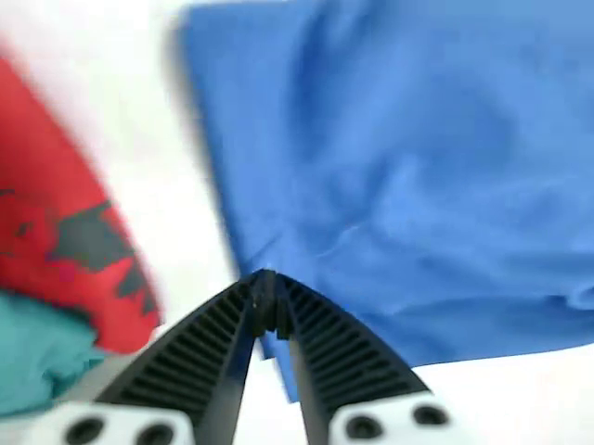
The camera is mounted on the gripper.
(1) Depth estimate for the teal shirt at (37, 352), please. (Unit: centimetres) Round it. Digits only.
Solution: 14
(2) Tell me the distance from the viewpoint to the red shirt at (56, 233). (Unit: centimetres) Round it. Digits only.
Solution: 13
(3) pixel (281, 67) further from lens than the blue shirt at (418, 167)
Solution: No.
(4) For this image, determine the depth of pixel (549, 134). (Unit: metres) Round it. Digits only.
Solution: 0.15
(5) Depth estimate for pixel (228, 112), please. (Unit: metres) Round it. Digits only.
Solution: 0.13
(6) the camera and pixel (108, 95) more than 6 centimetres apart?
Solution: Yes.
